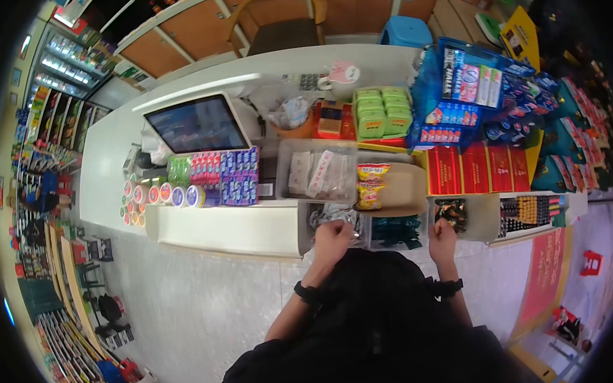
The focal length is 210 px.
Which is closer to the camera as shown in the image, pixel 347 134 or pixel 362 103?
pixel 362 103

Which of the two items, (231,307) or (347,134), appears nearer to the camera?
(347,134)

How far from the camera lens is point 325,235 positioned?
0.419 metres

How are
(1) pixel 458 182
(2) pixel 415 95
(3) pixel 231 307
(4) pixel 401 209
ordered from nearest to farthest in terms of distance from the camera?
(2) pixel 415 95 → (1) pixel 458 182 → (4) pixel 401 209 → (3) pixel 231 307

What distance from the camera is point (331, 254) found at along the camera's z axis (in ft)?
1.294

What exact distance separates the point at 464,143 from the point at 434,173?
13.2cm

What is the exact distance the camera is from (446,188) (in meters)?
0.470

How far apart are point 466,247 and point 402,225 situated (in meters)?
1.172

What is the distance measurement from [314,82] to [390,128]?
1.064ft

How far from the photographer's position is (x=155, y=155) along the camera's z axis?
1.798ft

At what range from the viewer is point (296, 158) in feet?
1.959

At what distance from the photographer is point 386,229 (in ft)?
2.130

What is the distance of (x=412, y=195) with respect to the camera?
596 millimetres

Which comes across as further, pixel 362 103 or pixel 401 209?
pixel 401 209

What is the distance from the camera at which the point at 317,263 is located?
1.296 ft

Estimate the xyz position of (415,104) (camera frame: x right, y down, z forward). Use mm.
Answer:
(238, -191, 392)

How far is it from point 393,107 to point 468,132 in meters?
0.225

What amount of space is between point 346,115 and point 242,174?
1.021 ft

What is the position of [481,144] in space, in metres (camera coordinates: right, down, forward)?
(0.516, -0.138, 0.457)

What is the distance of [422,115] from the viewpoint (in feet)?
1.215

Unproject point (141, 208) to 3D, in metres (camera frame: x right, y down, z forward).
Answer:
(-0.641, 0.066, 0.642)

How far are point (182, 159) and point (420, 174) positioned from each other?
74.8 centimetres

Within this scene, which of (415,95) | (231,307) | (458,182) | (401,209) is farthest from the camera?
(231,307)
